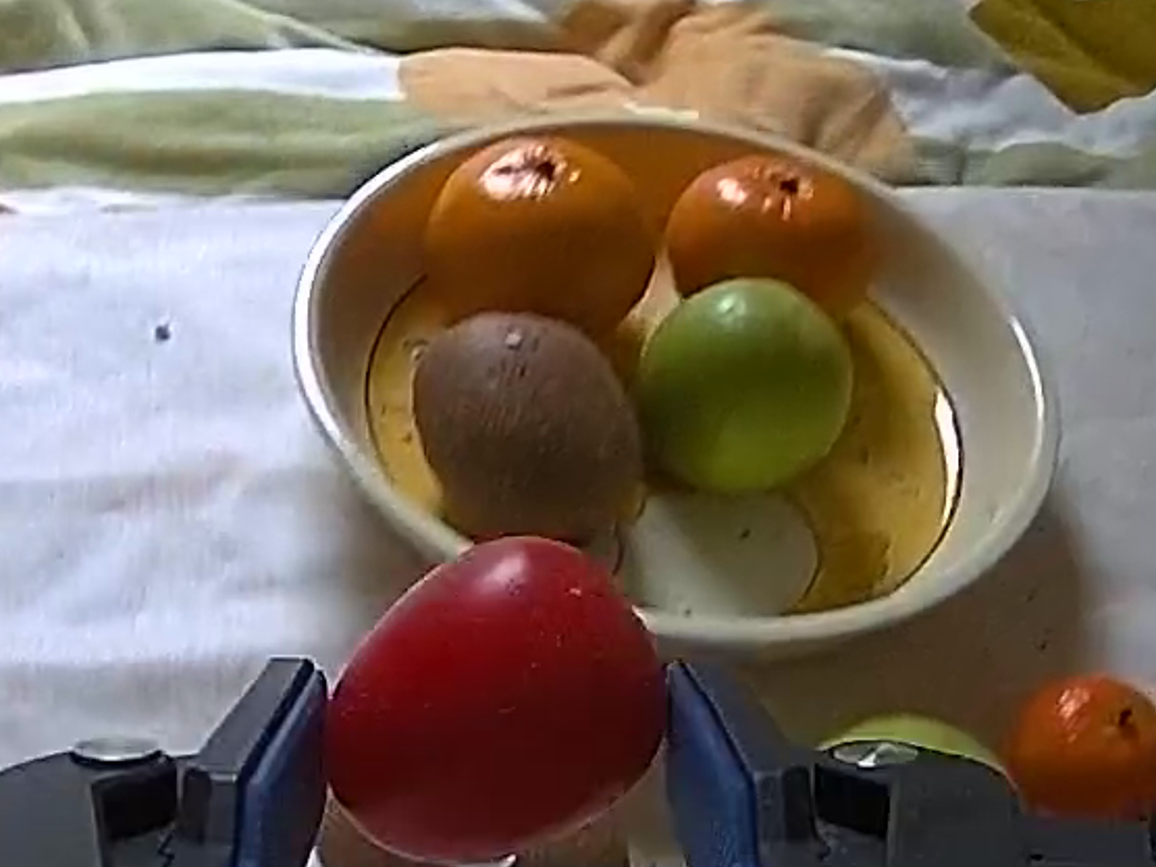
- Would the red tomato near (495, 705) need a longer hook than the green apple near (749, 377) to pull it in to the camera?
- No
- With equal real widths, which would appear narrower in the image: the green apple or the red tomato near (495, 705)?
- The green apple
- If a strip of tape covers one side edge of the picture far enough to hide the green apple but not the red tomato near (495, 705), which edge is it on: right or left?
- Right
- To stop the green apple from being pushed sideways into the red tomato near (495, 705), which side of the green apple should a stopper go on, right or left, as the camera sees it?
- Left
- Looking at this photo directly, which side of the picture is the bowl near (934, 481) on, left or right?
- Right
